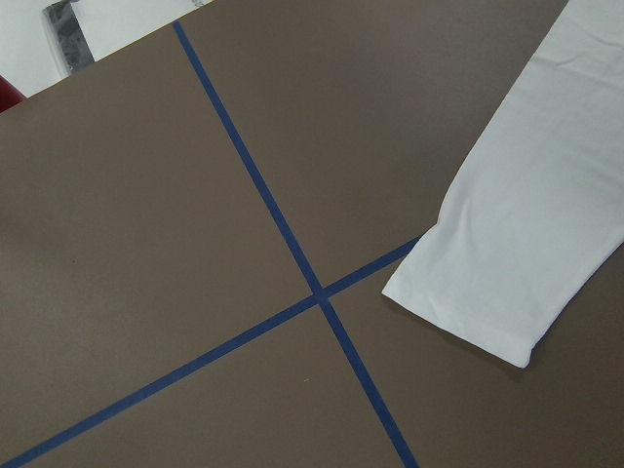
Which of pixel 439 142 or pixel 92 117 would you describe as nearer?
pixel 439 142

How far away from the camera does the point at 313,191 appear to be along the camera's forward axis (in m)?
0.45

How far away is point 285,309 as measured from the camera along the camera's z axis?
0.41m

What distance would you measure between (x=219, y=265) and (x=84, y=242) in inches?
5.99

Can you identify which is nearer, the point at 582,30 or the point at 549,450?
the point at 549,450

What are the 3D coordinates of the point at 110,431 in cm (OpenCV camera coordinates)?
(-17.9, 17.3, 40.1)

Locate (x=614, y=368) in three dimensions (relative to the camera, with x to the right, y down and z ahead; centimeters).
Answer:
(23.9, 10.4, 35.7)

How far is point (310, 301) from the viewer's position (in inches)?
16.27

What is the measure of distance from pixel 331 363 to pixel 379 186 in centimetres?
17.3

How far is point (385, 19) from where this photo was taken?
51.0 centimetres

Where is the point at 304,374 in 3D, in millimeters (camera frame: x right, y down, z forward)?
(-7, 120, 392)

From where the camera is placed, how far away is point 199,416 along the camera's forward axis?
1.292 feet

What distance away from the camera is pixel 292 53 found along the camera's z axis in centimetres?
51.5

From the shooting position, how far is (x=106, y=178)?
0.49m

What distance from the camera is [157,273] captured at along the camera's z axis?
446 millimetres

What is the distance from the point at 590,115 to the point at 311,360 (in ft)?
1.15

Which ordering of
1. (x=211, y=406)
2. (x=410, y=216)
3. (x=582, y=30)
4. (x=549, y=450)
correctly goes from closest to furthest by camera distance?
(x=549, y=450) → (x=211, y=406) → (x=410, y=216) → (x=582, y=30)

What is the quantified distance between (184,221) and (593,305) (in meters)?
0.38

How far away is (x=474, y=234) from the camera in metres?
0.41

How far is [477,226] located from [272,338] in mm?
211

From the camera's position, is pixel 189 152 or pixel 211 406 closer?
pixel 211 406

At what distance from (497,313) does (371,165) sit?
18.0 cm

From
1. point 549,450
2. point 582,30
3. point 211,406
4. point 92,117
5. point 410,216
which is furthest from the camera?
point 92,117
